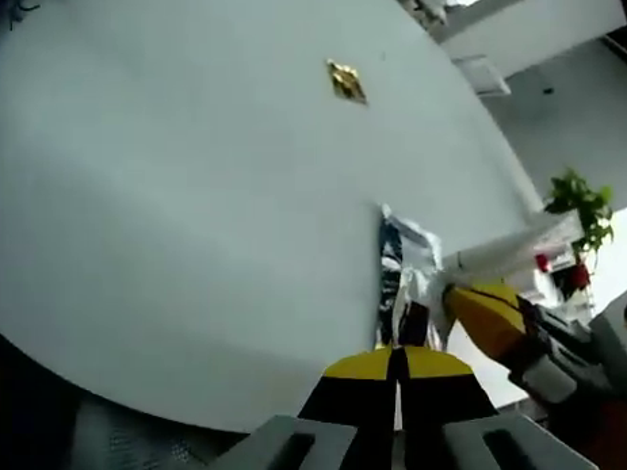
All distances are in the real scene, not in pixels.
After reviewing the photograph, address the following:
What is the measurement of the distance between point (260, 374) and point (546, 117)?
317.7 centimetres

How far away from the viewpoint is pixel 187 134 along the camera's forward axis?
0.636ft

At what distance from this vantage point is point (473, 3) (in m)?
1.766

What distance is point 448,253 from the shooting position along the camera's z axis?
1.208 feet

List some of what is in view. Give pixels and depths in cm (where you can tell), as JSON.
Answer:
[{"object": "sachet", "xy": [400, 271]}, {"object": "gold packet", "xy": [347, 81], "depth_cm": 35.0}]

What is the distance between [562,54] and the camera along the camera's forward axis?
182.4 centimetres

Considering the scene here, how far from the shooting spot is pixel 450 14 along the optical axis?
198.6 cm

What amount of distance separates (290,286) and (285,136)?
0.441 feet

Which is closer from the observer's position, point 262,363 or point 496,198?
point 262,363

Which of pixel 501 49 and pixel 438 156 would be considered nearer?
pixel 438 156

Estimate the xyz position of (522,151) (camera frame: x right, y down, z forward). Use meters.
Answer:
(1.996, -0.840, 2.179)

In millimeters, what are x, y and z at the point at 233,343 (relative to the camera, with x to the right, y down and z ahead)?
(-54, 68, 171)

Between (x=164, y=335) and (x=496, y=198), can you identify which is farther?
(x=496, y=198)

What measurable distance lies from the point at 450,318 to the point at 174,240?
0.177m

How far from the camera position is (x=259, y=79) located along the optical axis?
25.4 centimetres

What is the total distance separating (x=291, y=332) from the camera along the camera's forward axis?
199mm

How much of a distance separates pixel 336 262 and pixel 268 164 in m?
0.100

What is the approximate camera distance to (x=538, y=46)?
5.206 ft
